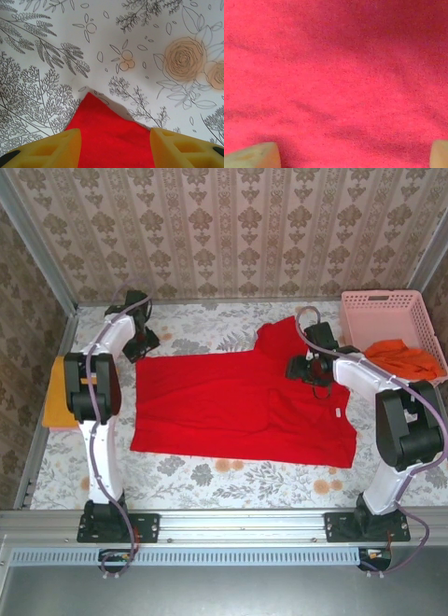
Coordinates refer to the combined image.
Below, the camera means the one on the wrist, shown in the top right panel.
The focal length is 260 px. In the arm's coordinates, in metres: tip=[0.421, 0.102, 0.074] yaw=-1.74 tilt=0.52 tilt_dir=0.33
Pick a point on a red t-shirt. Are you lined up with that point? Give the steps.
Red t-shirt: at (350, 29)
Where the gripper would land: (380, 118)
Error right in the picture ≈ -0.017 m
Error up in the picture ≈ 0.052 m
Picture right, in the arm's axes = (cos(yaw), sin(yaw)) = (cos(-1.74), sin(-1.74)) = (-0.168, -0.986)
Picture up, in the arm's axes = (-sin(yaw), cos(yaw)) = (0.986, -0.168)
Move = error right × picture right + error up × picture up = -0.017 × (-0.168, -0.986) + 0.052 × (0.986, -0.168) = (0.054, 0.008) m
Target = tip + move = (0.421, 0.102) + (0.054, 0.008) = (0.475, 0.110) m
Distance to move = √(0.054² + 0.008²) = 0.055 m
Lined up (within 0.02 m)? 0.055 ≥ 0.02, so no
